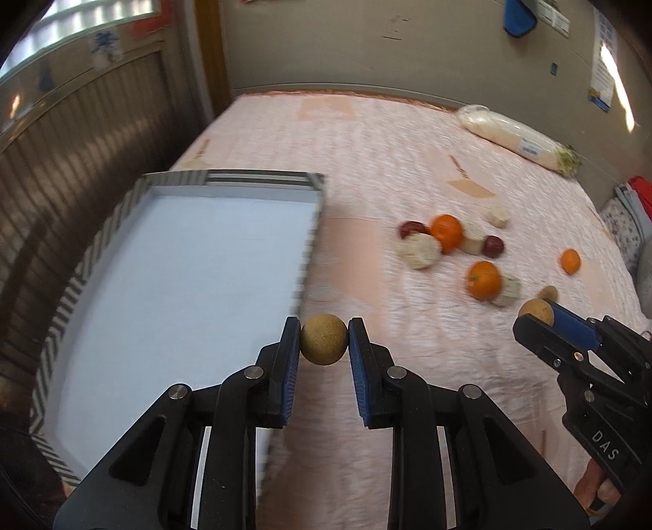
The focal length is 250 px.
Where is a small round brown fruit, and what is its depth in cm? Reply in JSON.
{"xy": [324, 334], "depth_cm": 10.9}
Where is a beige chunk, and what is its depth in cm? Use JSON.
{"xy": [419, 251], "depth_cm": 19.4}
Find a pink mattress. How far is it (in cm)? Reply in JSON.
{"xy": [383, 155], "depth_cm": 30.9}
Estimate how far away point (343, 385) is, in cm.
15.1
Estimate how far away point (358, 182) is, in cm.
27.0
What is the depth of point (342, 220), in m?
0.234
